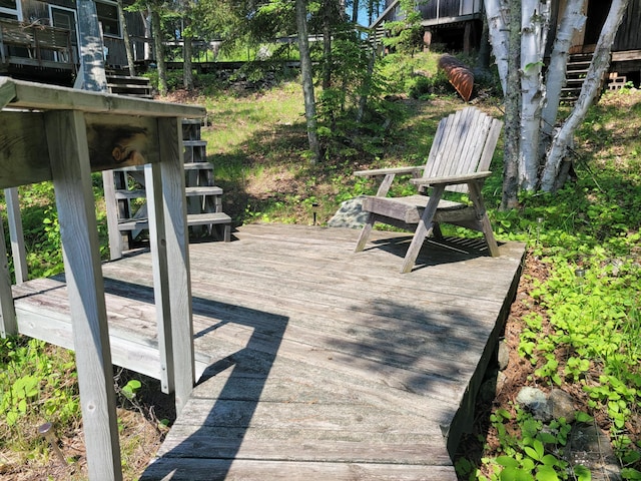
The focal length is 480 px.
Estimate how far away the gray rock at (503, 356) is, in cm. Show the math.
Endpoints: (503, 339), (503, 369)
Real size: about 18.8 cm
Size in the image = 369 - 339 = 30 px
Distance = focal length * real size / size in the image = 480 * 18.8 / 30 = 300.8 cm
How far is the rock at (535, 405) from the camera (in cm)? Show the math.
Endpoints: (517, 393), (550, 418)
Real size: about 22.2 cm
Size in the image = sqrt((550 - 517)^2 + (418 - 393)^2) = 41 px
Distance = focal length * real size / size in the image = 480 * 22.2 / 41 = 259.9 cm
